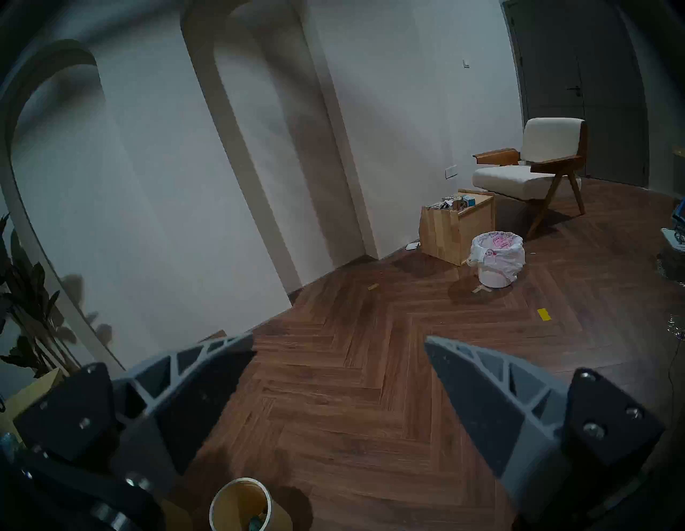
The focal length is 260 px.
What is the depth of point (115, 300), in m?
1.490
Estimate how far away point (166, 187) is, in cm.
131.9
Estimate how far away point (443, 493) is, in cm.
70.4
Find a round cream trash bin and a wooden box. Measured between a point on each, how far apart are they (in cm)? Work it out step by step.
Round cream trash bin: at (241, 500), depth ≈ 71.5 cm
Wooden box: at (448, 233), depth ≈ 167.8 cm
Gap in the image plane ≈ 142.3 cm
Depth gap = 167.8 − 71.5 = 96.3 cm
Distance = √(gap in the image plane² + depth gap²) = √(142.3² + 96.3²) = 171.8 cm
